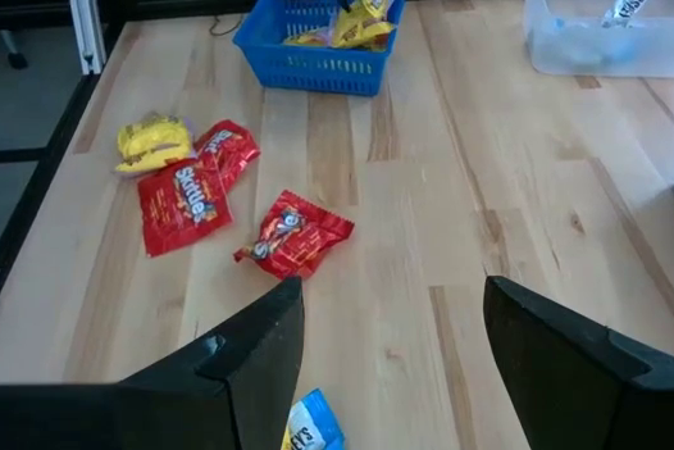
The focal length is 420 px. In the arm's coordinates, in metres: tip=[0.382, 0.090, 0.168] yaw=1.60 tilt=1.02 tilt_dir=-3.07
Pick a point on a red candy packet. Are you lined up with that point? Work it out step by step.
Red candy packet: at (304, 230)
Going straight down, the gripper lands at: (403, 437)
Gap right in the picture ≈ -0.069 m
Gap up in the picture ≈ 0.140 m
Picture right, in the arm's axes = (cos(yaw), sin(yaw)) = (cos(1.60), sin(1.60)) = (-0.029, 1.000)
Picture up, in the arm's axes = (-sin(yaw), cos(yaw)) = (-1.000, -0.029)
Move = gap right × picture right + gap up × picture up = -0.069 × (-0.029, 1.000) + 0.140 × (-1.000, -0.029) = (-0.138, -0.073) m
New position = tip + move = (0.382, 0.090) + (-0.138, -0.073) = (0.244, 0.017) m
Length of the move = √((-0.138)² + (-0.073)²) = 0.156 m
Lined up (within 0.02 m)? 0.156 ≥ 0.02, so no
